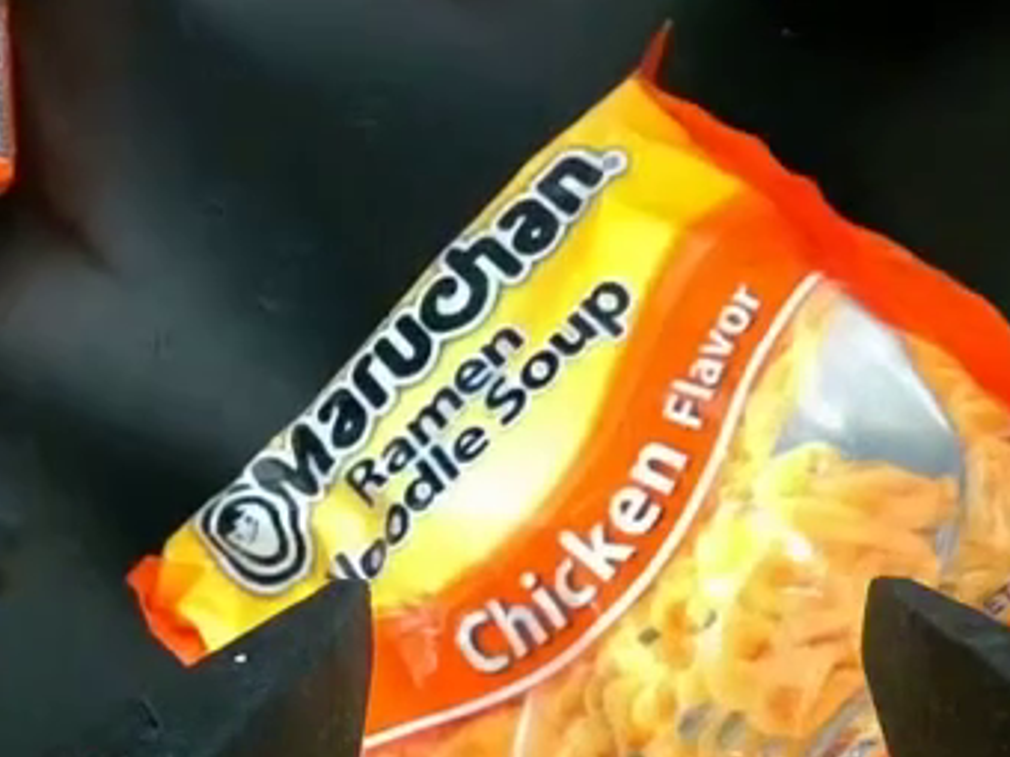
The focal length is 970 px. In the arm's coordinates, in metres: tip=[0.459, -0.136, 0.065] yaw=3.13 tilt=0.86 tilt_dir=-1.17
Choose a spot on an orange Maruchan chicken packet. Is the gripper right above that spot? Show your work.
Orange Maruchan chicken packet: at (705, 503)
Where the gripper would land: (716, 677)
Gap right in the picture ≈ 0.001 m
Gap up in the picture ≈ 0.024 m
Picture right, in the arm's axes = (cos(yaw), sin(yaw)) = (cos(3.13), sin(3.13)) = (-1.000, 0.012)
Picture up, in the arm's axes = (-sin(yaw), cos(yaw)) = (-0.012, -1.000)
Move = gap right × picture right + gap up × picture up = 0.001 × (-1.000, 0.012) + 0.024 × (-0.012, -1.000) = (-0.001, -0.024) m
New position = tip + move = (0.459, -0.136) + (-0.001, -0.024) = (0.458, -0.160) m
Distance to move = √((-0.001)² + (-0.024)²) = 0.024 m
Lined up (within 0.02 m)? 0.024 ≥ 0.02, so no
